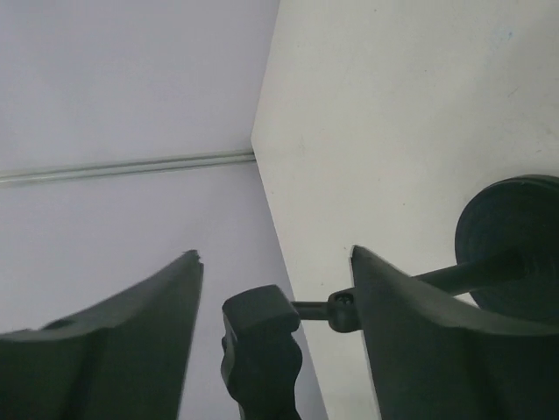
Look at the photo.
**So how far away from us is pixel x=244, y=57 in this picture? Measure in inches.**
~26.3 in

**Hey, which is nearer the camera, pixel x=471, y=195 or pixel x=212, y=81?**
Pixel x=471, y=195

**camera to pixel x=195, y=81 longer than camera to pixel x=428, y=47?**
Yes

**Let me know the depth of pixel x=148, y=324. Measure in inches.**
~3.4 in

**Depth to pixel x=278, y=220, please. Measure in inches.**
~30.9 in

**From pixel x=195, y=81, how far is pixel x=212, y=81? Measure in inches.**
~1.3 in

